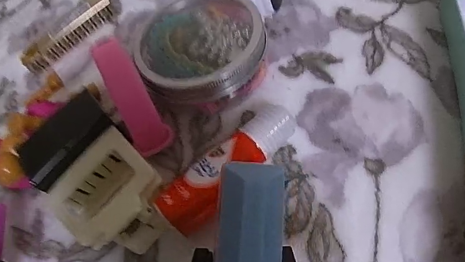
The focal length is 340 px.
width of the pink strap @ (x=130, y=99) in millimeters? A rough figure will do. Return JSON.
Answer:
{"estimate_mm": 17}
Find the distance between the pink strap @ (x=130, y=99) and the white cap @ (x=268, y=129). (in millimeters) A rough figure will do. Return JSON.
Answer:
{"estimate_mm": 65}
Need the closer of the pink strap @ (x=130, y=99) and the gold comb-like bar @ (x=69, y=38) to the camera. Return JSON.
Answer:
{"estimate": "pink strap"}
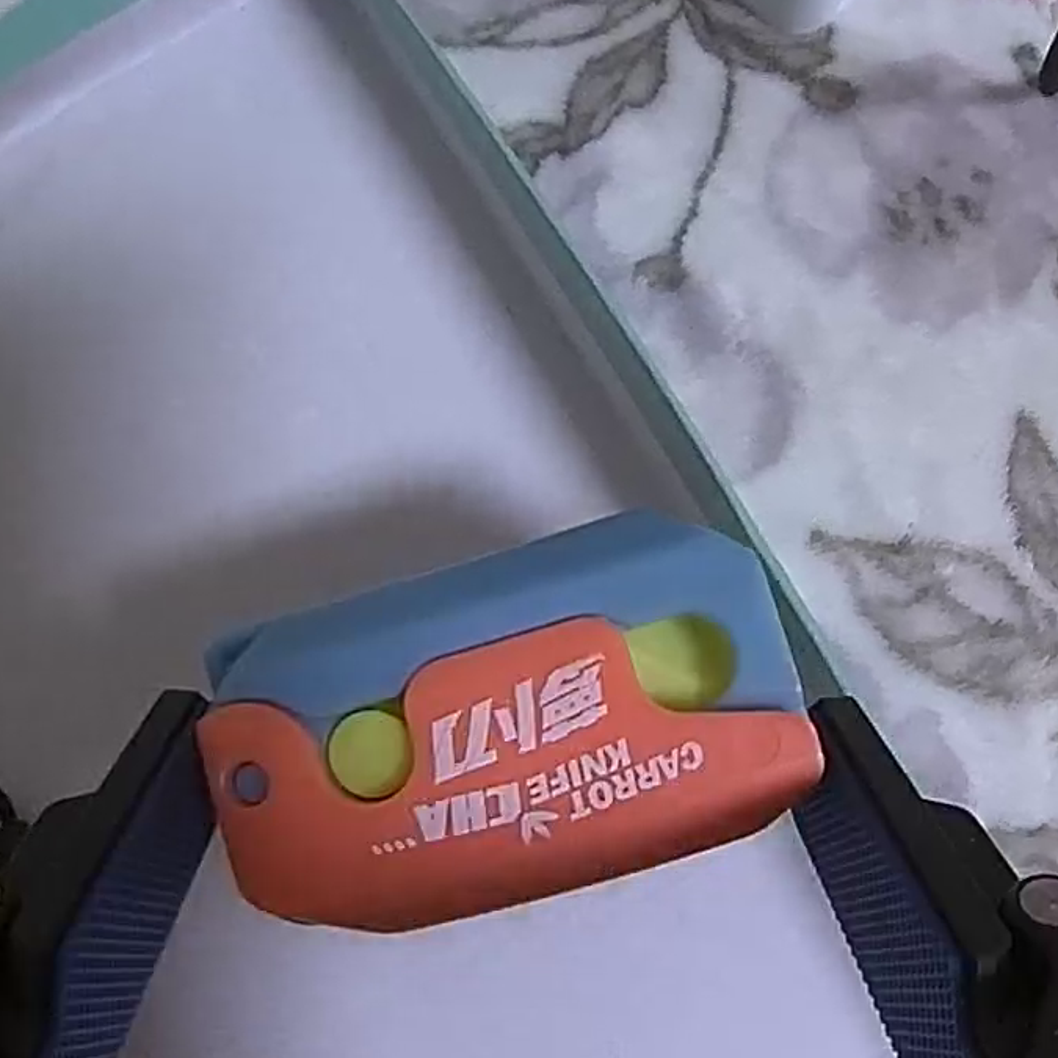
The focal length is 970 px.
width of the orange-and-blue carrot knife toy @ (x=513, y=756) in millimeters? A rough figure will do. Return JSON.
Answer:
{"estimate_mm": 40}
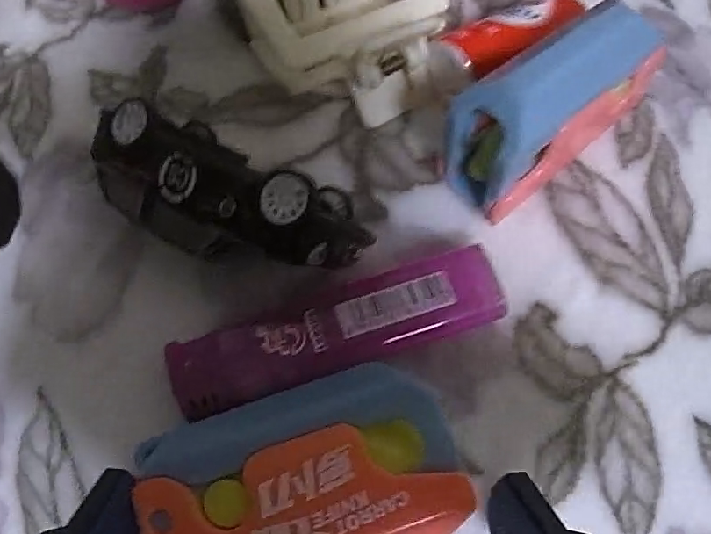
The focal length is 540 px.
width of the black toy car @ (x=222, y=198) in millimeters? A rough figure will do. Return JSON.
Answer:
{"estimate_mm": 24}
